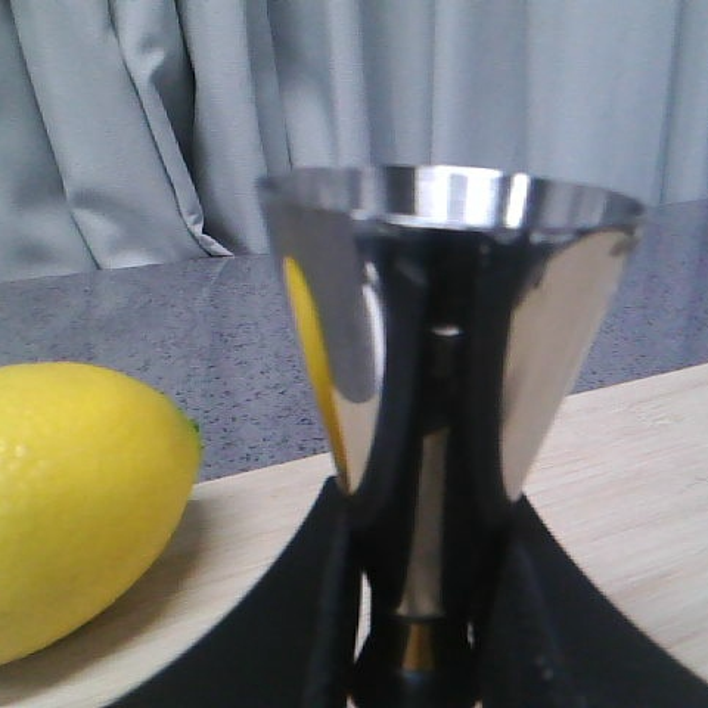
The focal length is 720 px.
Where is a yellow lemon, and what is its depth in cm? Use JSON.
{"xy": [74, 457], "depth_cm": 15.8}
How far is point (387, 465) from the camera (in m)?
0.077
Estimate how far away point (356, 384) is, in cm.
7.4
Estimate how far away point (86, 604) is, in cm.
16.3
